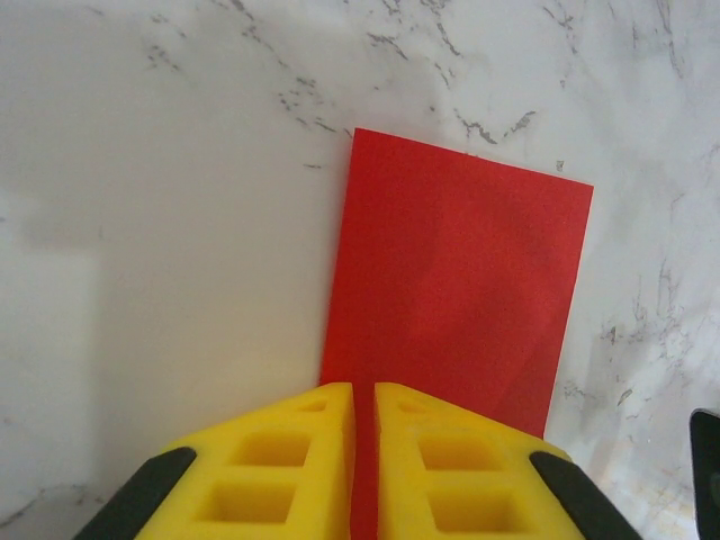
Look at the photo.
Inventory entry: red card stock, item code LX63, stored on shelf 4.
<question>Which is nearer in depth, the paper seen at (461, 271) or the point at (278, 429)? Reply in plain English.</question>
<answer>Comparing the paper seen at (461, 271) and the point at (278, 429), the smaller distance from the camera belongs to the point at (278, 429).</answer>
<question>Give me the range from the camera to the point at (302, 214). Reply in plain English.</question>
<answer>The depth of the point at (302, 214) is 3.1 in.</answer>
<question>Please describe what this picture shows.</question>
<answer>The picture shows a flat red rectangular item, resembling a sheet of paper or card, on a white marble-patterned surface, with two yellow gripper fingers in front of it and part of a black object at the right edge.</answer>
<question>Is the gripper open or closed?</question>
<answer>Nearly closed, with a narrow gap</answer>
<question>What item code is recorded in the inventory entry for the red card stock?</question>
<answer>LX63</answer>
